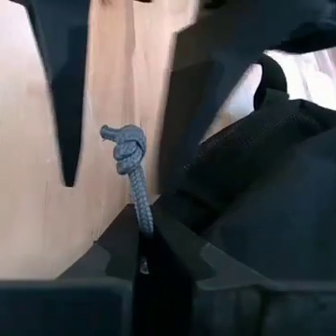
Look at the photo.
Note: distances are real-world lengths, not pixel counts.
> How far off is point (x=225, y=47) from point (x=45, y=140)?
11.3 centimeters.
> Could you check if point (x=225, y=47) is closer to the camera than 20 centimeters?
Yes.
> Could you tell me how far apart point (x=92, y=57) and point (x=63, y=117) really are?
13.0 centimeters.
